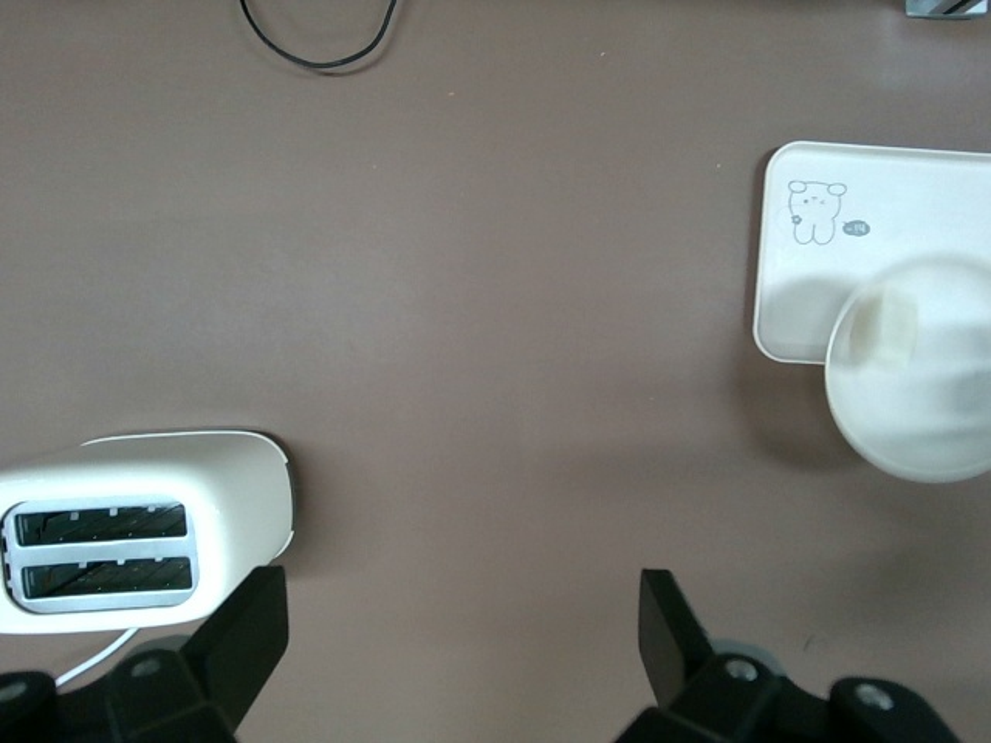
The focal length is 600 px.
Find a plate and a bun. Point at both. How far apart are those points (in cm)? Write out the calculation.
Plate: at (929, 403), depth ≈ 61.8 cm
Bun: at (886, 324), depth ≈ 61.4 cm
Gap across the image ≈ 9.5 cm
Depth gap = 61.8 - 61.4 = 0.4 cm
Distance = √(gap across the image² + depth gap²) = √(9.5² + 0.4²) = 9.5 cm
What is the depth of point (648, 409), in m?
0.617
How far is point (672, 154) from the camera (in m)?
0.600
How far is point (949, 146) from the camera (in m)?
0.607
